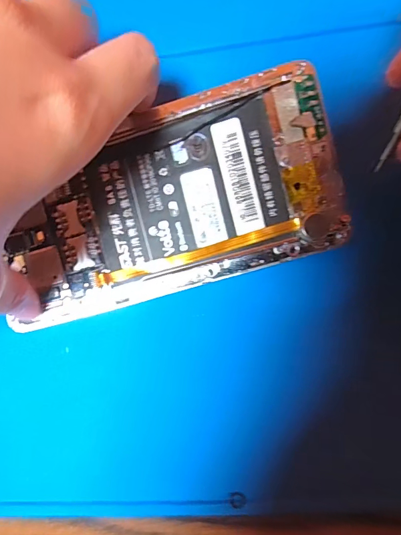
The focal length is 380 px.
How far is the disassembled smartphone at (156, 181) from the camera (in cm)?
14.8
